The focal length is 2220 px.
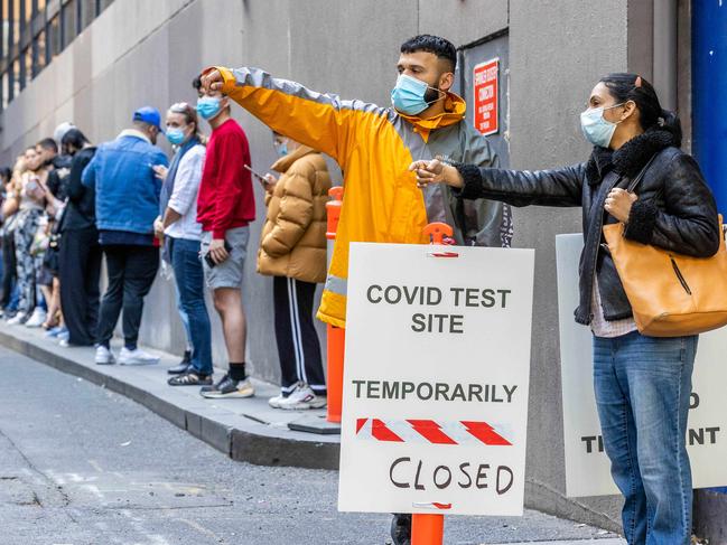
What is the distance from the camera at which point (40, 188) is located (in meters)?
25.6

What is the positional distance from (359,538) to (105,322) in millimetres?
10410

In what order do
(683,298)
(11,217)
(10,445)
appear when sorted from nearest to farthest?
(683,298)
(10,445)
(11,217)

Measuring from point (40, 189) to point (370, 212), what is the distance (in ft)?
57.9

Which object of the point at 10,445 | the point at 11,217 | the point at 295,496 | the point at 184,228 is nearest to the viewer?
the point at 295,496

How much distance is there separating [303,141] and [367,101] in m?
6.28

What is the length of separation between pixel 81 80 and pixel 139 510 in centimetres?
2299

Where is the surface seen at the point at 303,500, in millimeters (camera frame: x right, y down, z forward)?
(-302, 1142, 11081)

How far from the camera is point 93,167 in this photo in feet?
65.9

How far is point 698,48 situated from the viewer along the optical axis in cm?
904

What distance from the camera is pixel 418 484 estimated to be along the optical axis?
7614mm

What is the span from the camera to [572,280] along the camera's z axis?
8054mm

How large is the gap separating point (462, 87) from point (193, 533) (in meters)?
3.45

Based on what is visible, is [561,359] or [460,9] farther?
[460,9]

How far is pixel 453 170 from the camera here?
7553mm

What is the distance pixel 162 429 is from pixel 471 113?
13.5 ft

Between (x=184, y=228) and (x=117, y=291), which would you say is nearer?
(x=184, y=228)

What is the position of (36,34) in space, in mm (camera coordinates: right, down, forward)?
(-7119, -5193, 48264)

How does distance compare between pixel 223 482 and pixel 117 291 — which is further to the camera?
pixel 117 291

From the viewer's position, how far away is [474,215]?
853 centimetres

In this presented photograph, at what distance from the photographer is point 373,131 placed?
27.2 ft

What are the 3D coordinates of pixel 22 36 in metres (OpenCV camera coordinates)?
(-8.24, -5.72, 53.67)

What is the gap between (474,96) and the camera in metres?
11.9
